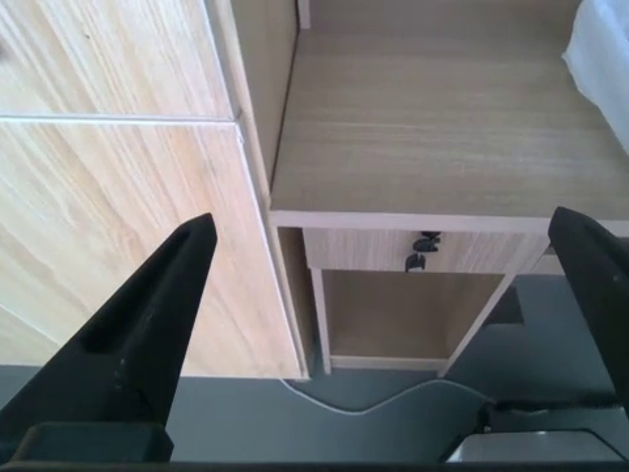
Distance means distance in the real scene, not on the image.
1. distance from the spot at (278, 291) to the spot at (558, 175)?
37.4 cm
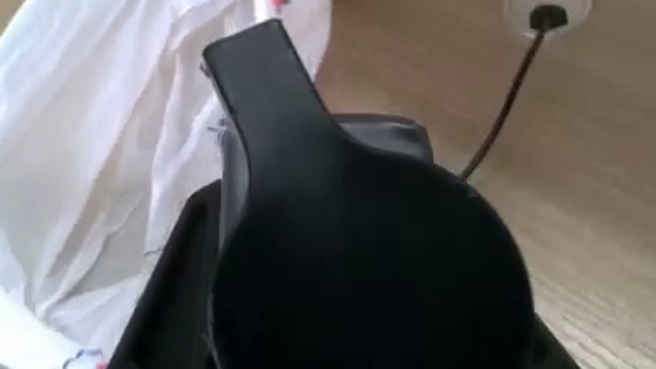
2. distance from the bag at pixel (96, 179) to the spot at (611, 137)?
36.0 cm
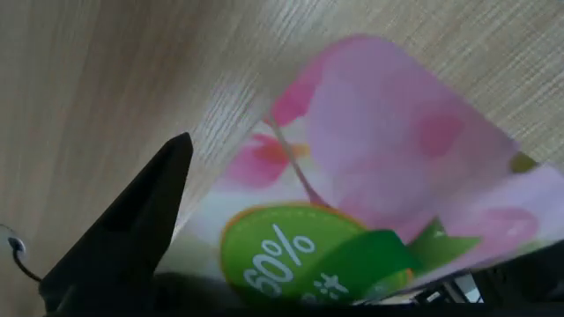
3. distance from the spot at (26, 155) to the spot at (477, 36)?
45.5 cm
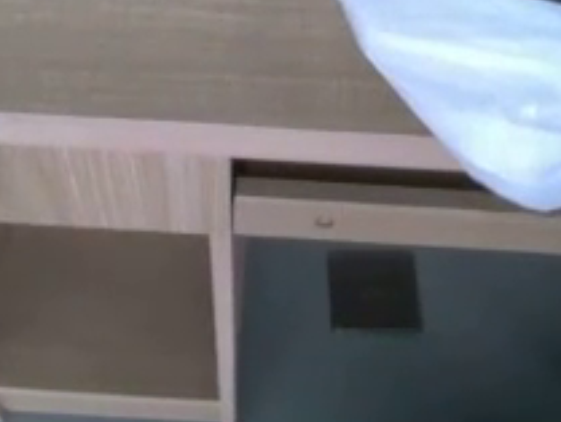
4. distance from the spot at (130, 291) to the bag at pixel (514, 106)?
70.4 cm
